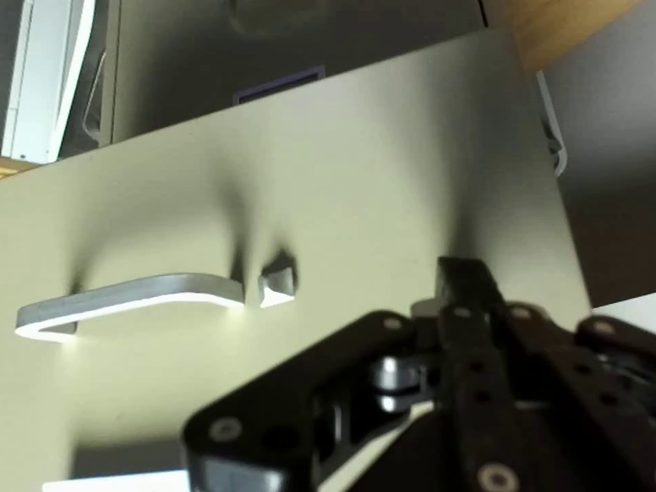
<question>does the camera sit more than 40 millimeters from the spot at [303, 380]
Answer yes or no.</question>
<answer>Yes</answer>
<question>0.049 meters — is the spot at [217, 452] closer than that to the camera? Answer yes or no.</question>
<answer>No</answer>
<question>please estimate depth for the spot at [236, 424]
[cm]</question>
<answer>8.8</answer>
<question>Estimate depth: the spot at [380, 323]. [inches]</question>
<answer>4.6</answer>
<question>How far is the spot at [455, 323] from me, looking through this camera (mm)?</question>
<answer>119</answer>
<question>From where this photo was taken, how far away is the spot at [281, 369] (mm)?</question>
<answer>103</answer>
